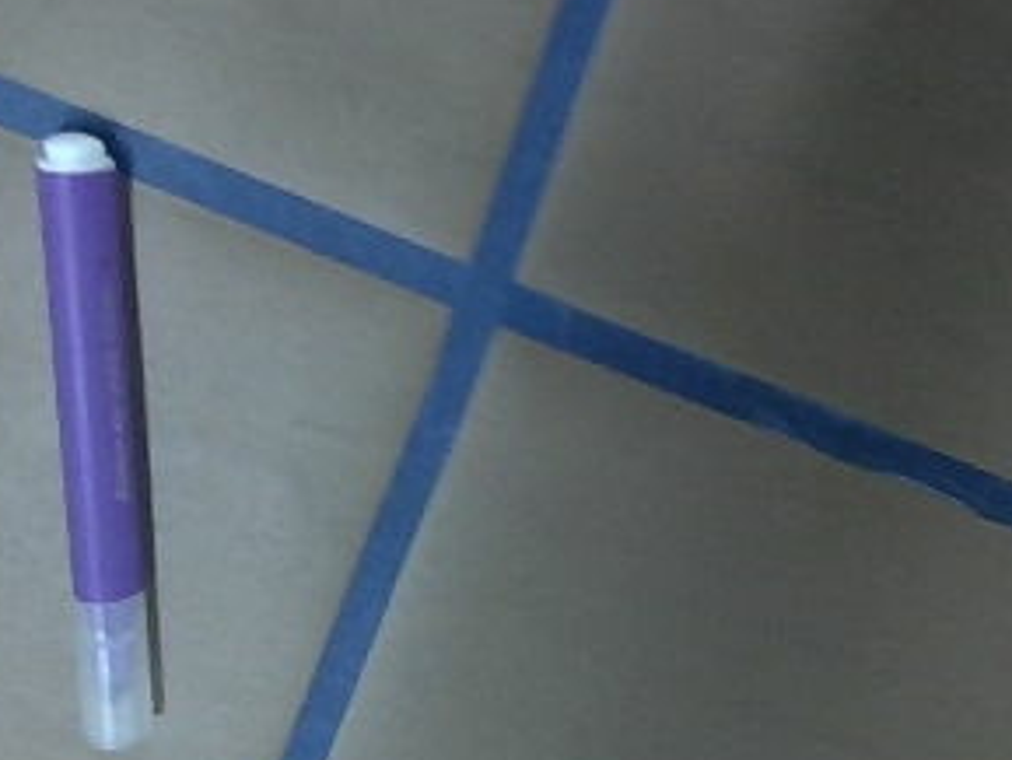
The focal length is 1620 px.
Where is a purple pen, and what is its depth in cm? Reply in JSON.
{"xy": [78, 180], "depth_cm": 33.0}
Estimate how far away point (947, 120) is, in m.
0.343
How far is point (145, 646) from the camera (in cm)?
36.8
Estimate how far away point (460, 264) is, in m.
0.346
